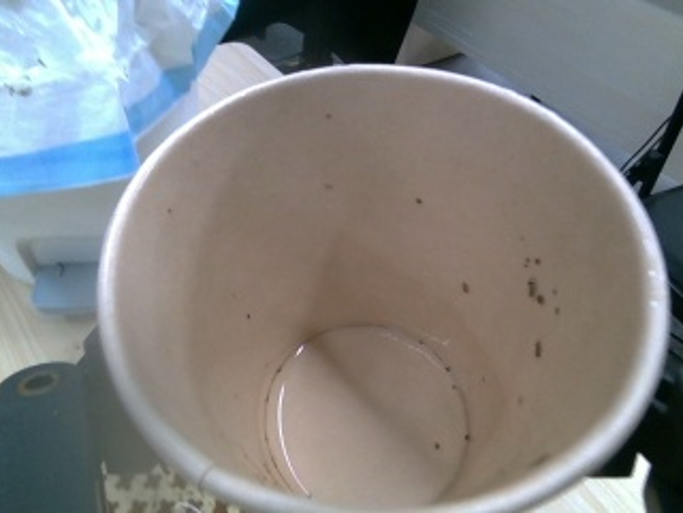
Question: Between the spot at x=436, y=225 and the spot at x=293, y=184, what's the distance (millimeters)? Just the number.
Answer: 39

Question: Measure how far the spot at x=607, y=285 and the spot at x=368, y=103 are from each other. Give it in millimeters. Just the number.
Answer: 56

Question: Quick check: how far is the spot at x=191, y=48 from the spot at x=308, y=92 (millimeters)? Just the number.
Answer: 181

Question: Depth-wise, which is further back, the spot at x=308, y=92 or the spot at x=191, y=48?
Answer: spot at x=191, y=48

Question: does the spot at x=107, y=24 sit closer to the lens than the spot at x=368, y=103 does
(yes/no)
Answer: no

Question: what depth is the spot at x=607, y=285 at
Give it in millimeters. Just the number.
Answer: 76

